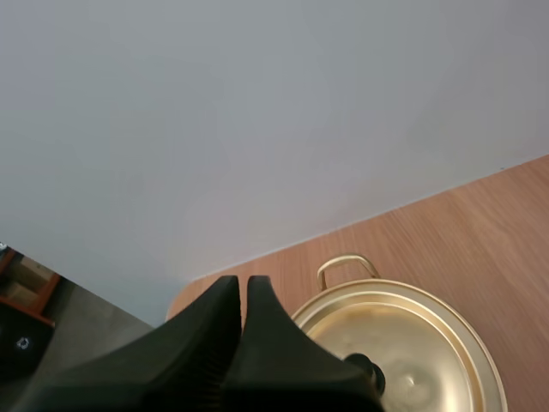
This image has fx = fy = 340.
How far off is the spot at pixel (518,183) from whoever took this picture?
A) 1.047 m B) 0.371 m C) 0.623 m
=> B
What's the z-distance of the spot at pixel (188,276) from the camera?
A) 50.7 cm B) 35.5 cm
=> A
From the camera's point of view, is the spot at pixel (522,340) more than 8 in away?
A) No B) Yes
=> B
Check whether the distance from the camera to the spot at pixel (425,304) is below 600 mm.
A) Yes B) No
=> A
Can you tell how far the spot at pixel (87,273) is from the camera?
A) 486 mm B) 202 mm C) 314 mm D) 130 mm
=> A
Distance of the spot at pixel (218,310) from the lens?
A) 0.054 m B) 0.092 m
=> B
